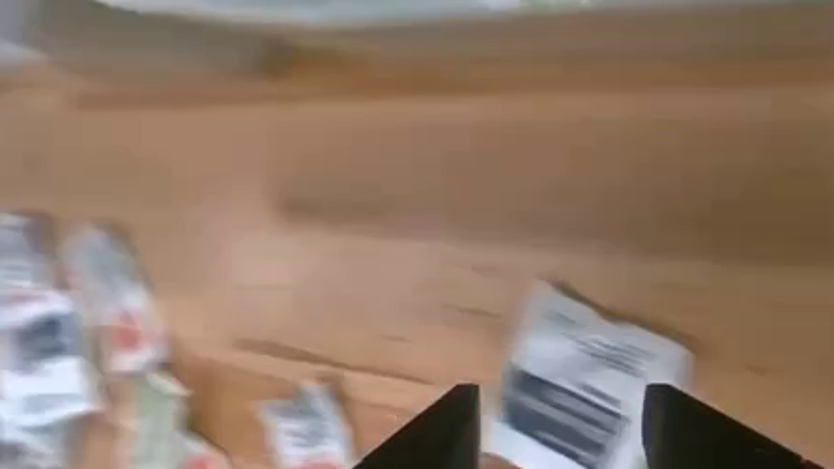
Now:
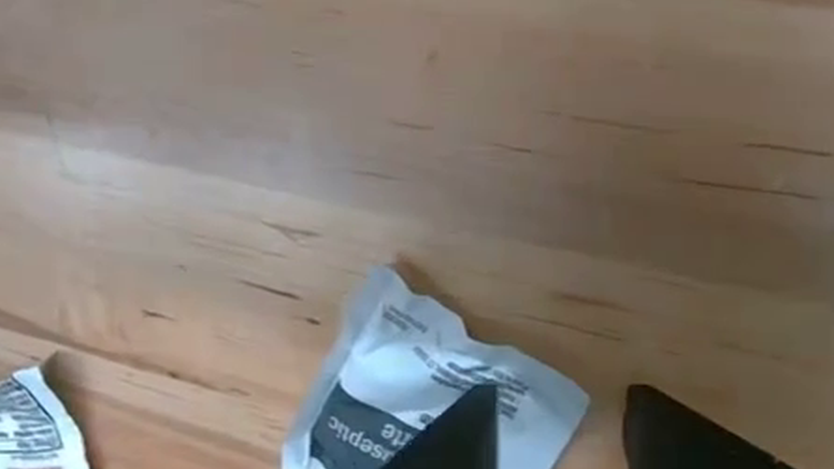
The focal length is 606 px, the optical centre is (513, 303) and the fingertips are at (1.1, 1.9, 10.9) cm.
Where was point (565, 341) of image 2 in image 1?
[670, 317]
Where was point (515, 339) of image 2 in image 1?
[636, 320]
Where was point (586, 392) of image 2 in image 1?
[690, 350]
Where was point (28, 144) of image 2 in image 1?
[321, 238]
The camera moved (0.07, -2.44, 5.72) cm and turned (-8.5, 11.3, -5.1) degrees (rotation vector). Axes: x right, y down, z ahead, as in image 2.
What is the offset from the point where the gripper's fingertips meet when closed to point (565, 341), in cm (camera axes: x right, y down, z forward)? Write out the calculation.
Same point in image 1: (670, 317)
Lens distortion: small
With the camera's turn undone = (670, 317) rotated by (8.5, -11.3, 5.1) degrees = (550, 236)
Disparity in y = 236 - 341 = -105 px
Pixels from centre = 236 - 303 = -67 px
Depth = (focal length × move down - pixels from centre × move ahead) / disparity = (606 × (-2.44) - (-67) × 5.72) / (-105) = (-1478.64 - (-383.24)) / (-105) = -1095.4 / (-105) = 10.4 cm
Right of the camera = (x - centre x) × depth / focal length = (565 - 513) × 10.4 / 606 = 0.9 cm
Down from the camera = (y - centre y) × depth / focal length = (341 - 303) × 10.4 / 606 = 0.7 cm
From the fingertips = (right, down, depth) - fingertips = (0.9, 0.7, 10.4) - (1.1, 1.9, 10.9) = (-0.2, -1.2, -0.5) cm
Between the fingers? maybe
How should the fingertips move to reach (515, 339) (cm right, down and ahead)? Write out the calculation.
Same point in image 1: (636, 320)
Lens distortion: small
With the camera's turn undone = (636, 320) rotated by (8.5, -11.3, 5.1) degrees = (517, 236)
Disparity in y = 236 - 339 = -103 px
Pixels from centre = 236 - 303 = -67 px
Depth = (focal length × move down - pixels from centre × move ahead) / disparity = (606 × (-2.44) - (-67) × 5.72) / (-103) = (-1478.64 - (-383.24)) / (-103) = -1095.4 / (-103) = 10.6 cm
Right of the camera = (x - centre x) × depth / focal length = (515 - 513) × 10.6 / 606 = 0.0 cm
Down from the camera = (y - centre y) × depth / focal length = (339 - 303) × 10.6 / 606 = 0.6 cm
From the fingertips = (right, down, depth) - fingertips = (0.0, 0.6, 10.6) - (1.1, 1.9, 10.9) = (-1.1, -1.3, -0.3) cm
Between the fingers? maybe
